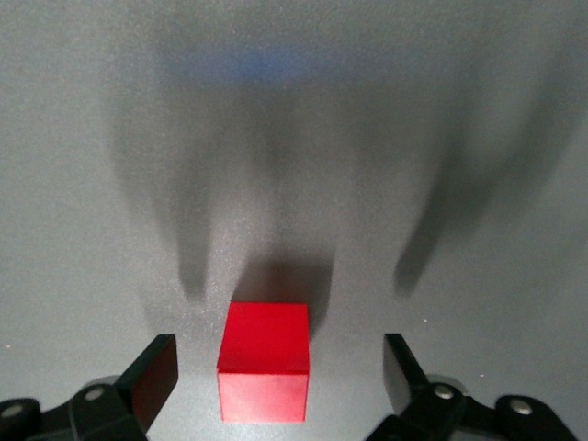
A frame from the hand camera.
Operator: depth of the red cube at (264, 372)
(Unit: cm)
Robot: approximately 12.8 centimeters
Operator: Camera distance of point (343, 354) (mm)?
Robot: approximately 175 millimeters
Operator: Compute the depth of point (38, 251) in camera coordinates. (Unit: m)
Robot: approximately 0.143 meters
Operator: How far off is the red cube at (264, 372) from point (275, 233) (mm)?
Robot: approximately 51 millimeters
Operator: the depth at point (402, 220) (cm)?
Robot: approximately 13.8 centimeters
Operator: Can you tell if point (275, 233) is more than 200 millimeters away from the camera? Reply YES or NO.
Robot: NO
